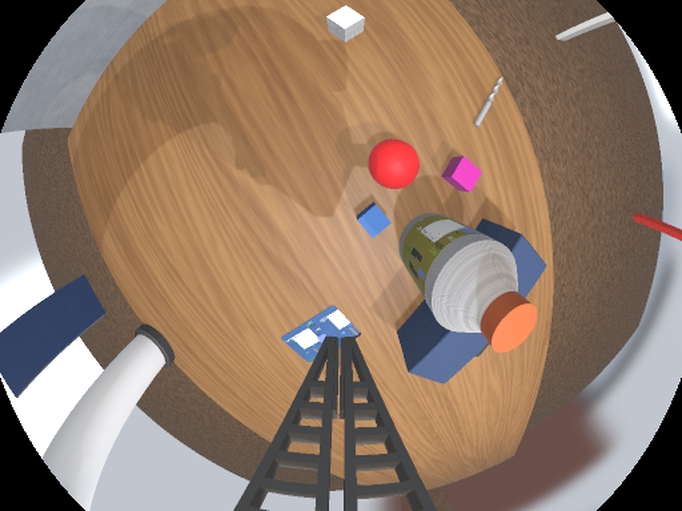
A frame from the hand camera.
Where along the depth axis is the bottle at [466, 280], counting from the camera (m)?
0.108 m
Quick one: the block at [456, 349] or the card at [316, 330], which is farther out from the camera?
the card
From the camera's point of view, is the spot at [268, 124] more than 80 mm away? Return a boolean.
true
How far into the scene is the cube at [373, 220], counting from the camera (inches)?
7.4 in
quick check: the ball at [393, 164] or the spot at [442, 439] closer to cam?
the ball at [393, 164]
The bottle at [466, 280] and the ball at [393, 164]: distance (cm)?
9.6 cm
